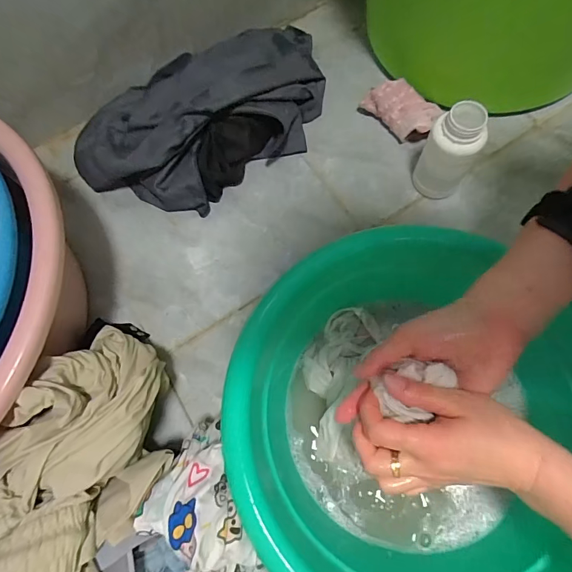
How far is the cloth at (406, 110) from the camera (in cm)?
54.8
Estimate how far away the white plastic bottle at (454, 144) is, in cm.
47.1
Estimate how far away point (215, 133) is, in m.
0.494
